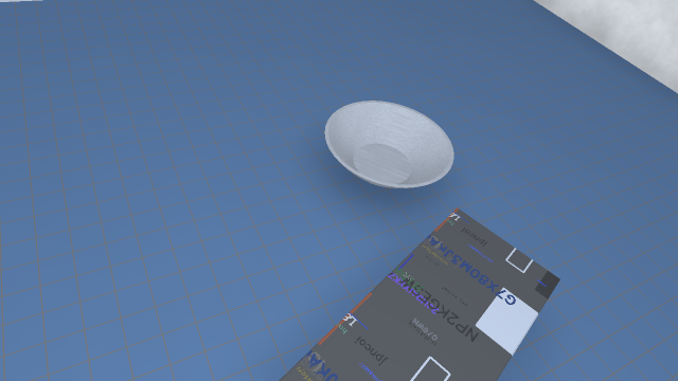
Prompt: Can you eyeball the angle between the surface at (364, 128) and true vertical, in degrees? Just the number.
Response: 45

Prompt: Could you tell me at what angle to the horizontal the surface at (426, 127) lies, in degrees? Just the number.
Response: 48

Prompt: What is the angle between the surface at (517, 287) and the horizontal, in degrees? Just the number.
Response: 0

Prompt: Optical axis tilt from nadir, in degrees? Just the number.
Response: 44

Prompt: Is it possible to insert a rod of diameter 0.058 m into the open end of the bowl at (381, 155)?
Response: yes

